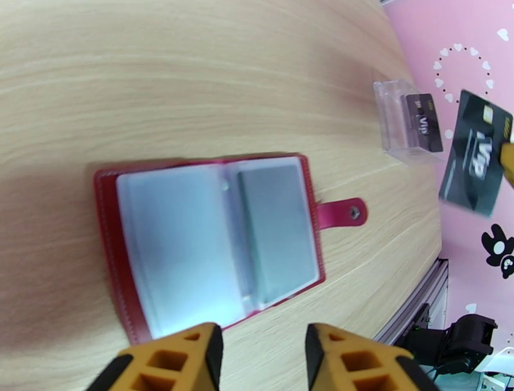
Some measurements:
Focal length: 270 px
The card holder at (214, 239) width? Approx. 10 centimetres
what's the real distance the card holder at (214, 239) to the black VIP credit card at (420, 113) Approx. 34 centimetres
